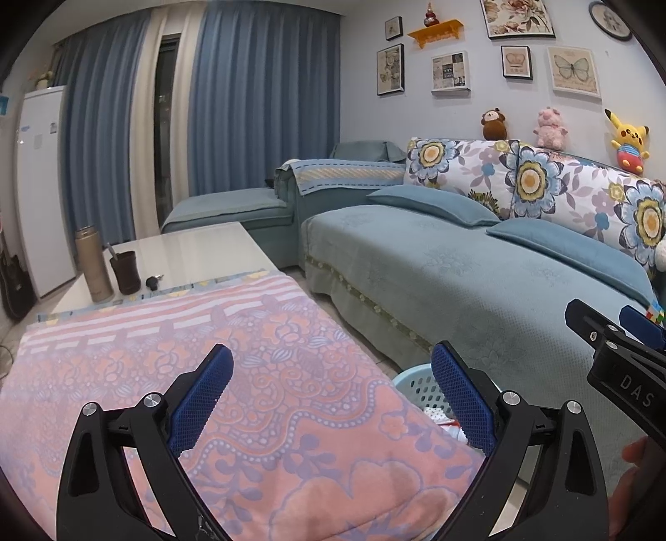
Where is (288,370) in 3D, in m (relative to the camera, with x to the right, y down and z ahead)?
(-0.057, 0.122, 0.312)

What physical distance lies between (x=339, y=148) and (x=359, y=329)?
75.09 inches

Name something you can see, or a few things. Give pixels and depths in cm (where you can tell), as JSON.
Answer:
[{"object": "gold flask", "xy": [94, 264]}, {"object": "pink patterned cloth", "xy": [258, 354], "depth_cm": 33.3}, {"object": "dark cup", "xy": [125, 273], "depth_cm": 46.6}, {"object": "white table", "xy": [196, 254], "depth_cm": 73.0}]

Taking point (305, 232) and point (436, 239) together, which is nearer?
point (436, 239)

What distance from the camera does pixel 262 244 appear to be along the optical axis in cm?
137.5

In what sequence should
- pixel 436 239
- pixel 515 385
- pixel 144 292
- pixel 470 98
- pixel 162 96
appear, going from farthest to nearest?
pixel 162 96
pixel 470 98
pixel 436 239
pixel 144 292
pixel 515 385

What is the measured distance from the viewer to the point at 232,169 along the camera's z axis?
2.053 metres

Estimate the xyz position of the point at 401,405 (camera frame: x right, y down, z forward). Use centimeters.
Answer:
(7.7, 14.5, 25.4)

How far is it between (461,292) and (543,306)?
0.198m

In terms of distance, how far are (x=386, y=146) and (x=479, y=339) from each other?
5.504 ft

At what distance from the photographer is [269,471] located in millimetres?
180

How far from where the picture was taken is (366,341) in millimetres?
973

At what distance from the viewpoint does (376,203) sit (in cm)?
130.1

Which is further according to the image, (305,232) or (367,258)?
(305,232)

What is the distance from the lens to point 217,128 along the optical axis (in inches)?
72.19

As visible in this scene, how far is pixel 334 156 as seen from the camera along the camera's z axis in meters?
2.283

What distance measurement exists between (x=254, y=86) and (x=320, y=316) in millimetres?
2385

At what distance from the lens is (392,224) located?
2.928 ft
